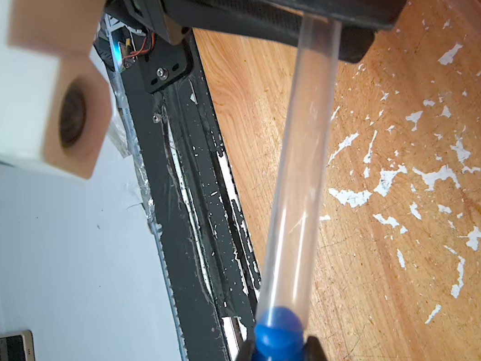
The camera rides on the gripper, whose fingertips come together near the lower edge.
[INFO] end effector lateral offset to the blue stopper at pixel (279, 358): left: 1 millimetre
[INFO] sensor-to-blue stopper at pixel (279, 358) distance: 81 millimetres
